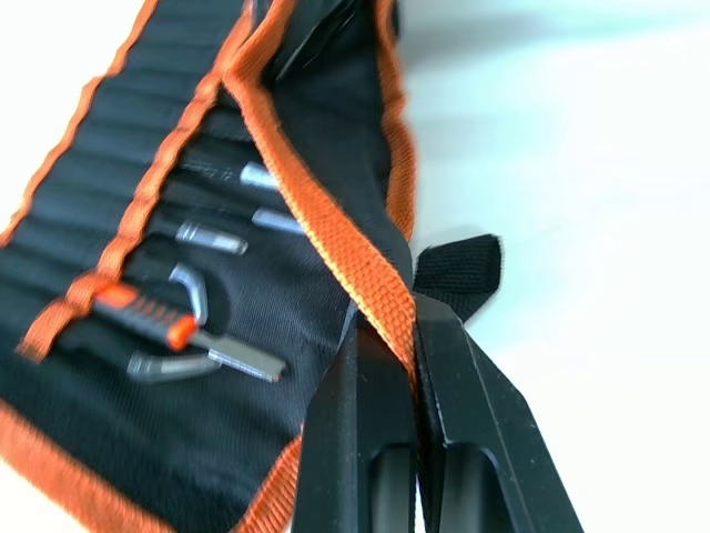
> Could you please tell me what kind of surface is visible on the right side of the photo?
A plain white surface
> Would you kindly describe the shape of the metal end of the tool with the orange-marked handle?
It is flat and straight, like a narrow strip.
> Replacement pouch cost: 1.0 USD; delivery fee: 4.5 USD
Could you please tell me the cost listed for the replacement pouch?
1.0 USD
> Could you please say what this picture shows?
A dark gripper is holding the orange-trimmed edge of a black fabric tool pouch, which has an orange-marked tool and several metal-tipped items in its slots.
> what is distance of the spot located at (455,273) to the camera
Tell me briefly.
I'd say 12.4 cm.
